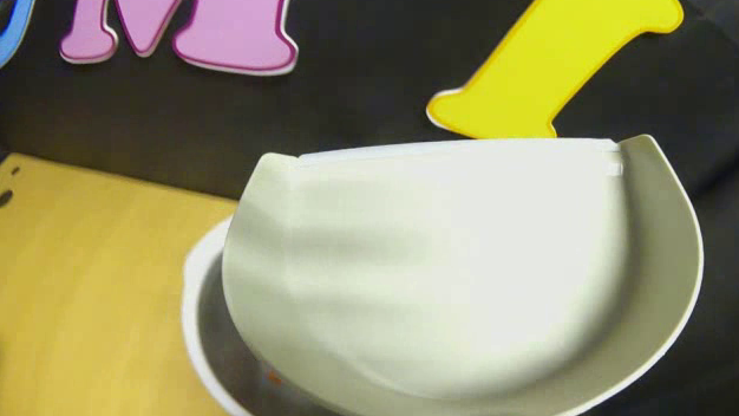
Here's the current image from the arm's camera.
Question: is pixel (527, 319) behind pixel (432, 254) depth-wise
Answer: no

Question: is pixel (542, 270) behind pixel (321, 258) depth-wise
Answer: no

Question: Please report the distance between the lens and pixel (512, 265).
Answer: around 15.5 centimetres

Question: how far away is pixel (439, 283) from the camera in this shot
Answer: around 16.0 centimetres

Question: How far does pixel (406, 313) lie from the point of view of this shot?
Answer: around 15.5 centimetres

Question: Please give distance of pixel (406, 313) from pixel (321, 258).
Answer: around 5.1 centimetres

